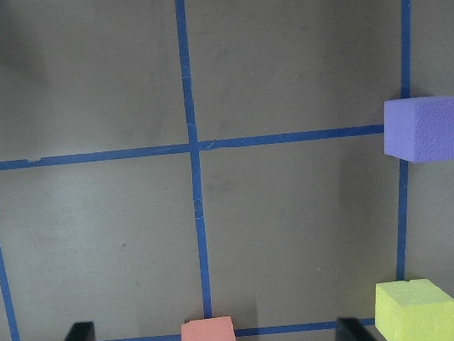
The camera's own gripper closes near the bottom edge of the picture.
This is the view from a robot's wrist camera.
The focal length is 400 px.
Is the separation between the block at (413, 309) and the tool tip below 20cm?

No

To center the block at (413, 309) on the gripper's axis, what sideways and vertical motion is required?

Right 23.5cm, down 10.4cm

